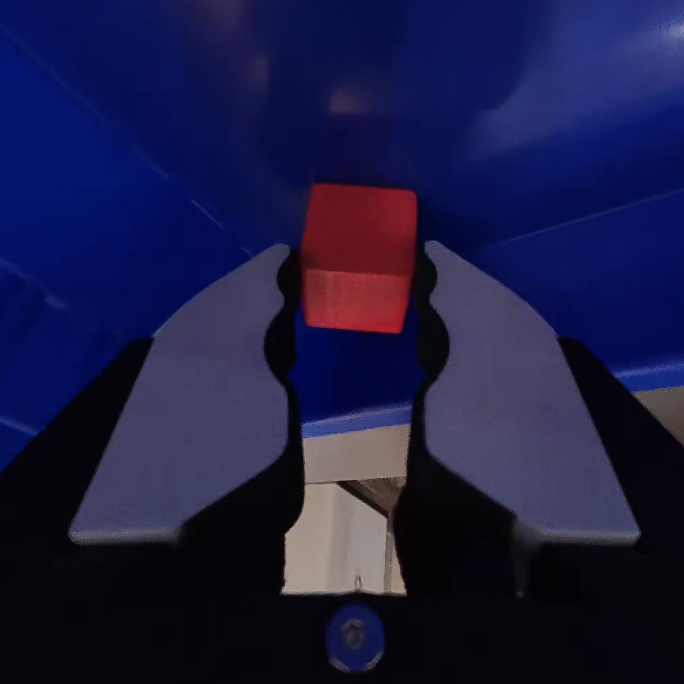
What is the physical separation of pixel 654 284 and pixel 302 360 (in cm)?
11.0

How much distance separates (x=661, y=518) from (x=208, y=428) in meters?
0.062

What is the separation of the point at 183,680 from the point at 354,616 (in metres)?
0.017

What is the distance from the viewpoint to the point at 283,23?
4.08 inches

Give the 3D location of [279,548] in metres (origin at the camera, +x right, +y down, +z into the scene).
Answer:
(-0.016, 0.054, 0.143)

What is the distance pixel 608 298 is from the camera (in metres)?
0.130

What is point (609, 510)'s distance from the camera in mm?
66

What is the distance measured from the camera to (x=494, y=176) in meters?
0.134

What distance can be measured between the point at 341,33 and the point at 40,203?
7.8cm

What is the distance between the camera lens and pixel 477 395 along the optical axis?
0.082m

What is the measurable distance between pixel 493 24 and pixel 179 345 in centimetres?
9.2

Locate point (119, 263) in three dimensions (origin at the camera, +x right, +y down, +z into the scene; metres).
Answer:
(-0.056, -0.021, 0.130)

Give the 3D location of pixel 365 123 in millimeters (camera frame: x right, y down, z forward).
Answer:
(6, -56, 123)

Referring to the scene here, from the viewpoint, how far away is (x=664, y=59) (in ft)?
0.331

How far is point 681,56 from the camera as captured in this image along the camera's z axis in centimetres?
10.0

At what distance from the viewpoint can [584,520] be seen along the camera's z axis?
65mm

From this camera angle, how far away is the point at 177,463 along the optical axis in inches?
2.90
